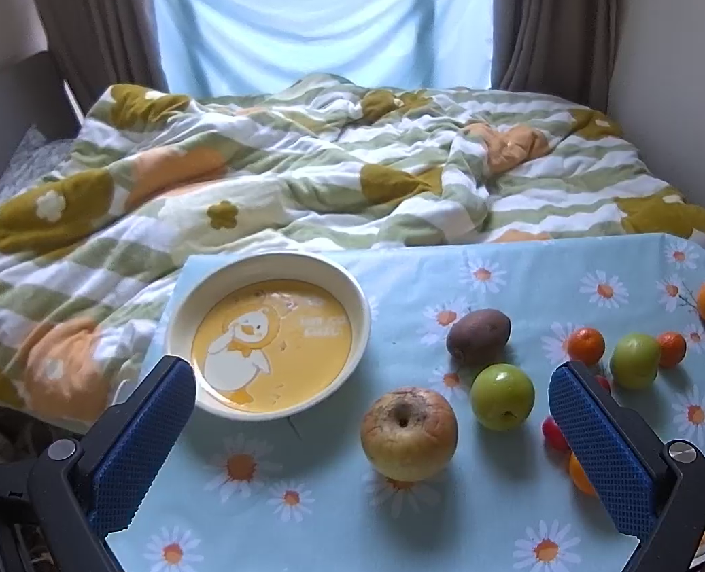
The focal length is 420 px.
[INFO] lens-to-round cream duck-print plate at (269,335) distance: 41 cm.
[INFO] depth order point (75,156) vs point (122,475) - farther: Point (75,156).
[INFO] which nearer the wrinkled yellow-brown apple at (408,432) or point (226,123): The wrinkled yellow-brown apple at (408,432).
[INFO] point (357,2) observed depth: 128 cm.
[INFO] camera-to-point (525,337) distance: 39 cm.
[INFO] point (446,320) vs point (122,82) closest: Point (446,320).
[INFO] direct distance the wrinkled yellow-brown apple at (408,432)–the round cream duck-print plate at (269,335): 19 cm.
